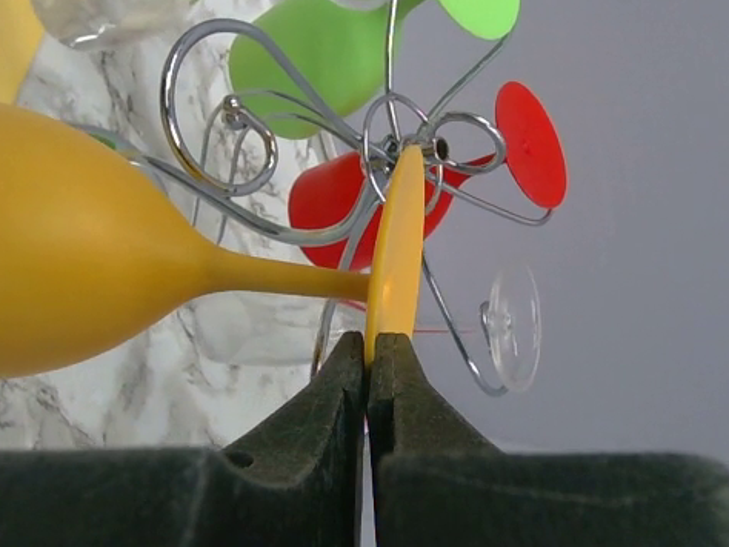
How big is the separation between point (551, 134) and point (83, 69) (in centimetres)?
36.7

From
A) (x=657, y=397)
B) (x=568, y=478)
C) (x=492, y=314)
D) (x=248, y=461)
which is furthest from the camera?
(x=657, y=397)

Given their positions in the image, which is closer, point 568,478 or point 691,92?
point 568,478

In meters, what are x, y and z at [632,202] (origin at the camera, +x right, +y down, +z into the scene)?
(0.242, -0.064, 0.529)

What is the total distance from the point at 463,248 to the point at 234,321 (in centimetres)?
25.5

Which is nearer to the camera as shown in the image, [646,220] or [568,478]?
[568,478]

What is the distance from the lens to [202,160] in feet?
1.826

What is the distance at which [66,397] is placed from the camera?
47.3cm

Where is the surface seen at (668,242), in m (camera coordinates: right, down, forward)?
(0.271, -0.028, 0.523)

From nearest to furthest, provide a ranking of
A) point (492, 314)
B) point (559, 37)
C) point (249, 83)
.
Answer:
1. point (492, 314)
2. point (249, 83)
3. point (559, 37)

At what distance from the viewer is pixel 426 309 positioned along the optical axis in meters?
0.726

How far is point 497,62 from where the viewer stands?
0.559 metres

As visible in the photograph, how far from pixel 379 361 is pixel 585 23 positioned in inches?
18.91

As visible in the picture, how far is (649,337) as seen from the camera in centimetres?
56.5

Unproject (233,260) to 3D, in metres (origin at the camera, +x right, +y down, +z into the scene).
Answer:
(-0.034, -0.003, 0.162)

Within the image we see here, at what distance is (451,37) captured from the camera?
57.7 cm

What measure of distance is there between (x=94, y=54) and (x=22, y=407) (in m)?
0.279

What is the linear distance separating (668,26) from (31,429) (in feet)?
1.883

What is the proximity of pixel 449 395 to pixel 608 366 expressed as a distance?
0.706 feet

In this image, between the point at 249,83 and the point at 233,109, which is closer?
the point at 233,109

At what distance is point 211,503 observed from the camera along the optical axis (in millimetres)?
33

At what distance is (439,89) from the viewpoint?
1.987 feet

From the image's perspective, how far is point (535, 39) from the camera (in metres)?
0.529
